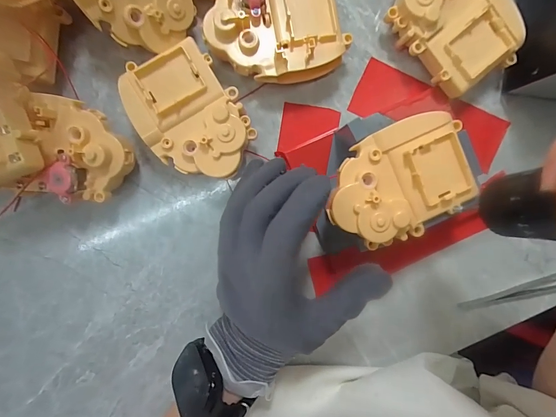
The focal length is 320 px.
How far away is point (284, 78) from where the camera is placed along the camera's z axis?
24.5 cm

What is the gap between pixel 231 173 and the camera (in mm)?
234

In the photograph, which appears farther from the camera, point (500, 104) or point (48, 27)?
point (500, 104)

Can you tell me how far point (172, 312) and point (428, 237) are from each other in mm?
225

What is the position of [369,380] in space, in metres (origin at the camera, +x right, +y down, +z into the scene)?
(0.074, 0.140, 0.260)

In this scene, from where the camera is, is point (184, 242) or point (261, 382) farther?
point (184, 242)

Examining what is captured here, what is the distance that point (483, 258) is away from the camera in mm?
278

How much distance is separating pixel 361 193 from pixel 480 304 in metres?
0.172

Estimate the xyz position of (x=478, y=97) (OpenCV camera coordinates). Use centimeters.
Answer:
(17.0, -9.3, 26.9)

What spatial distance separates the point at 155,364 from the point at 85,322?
0.069 meters

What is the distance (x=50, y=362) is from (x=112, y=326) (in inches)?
2.46

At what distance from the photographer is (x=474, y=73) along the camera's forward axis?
0.772 ft

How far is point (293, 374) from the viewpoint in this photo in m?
0.276

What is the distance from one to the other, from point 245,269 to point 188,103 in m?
0.126

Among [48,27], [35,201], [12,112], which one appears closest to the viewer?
[12,112]

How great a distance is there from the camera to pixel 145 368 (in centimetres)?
27.5

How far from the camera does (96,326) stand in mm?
272

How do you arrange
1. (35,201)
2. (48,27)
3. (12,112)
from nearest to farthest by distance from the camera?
(12,112), (48,27), (35,201)

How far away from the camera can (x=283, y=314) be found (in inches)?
7.53

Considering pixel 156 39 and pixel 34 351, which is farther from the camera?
pixel 34 351

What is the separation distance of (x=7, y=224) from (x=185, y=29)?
0.205 meters

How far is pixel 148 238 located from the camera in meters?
0.264

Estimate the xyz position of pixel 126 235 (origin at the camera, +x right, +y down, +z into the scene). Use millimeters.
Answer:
(-124, 22, 265)
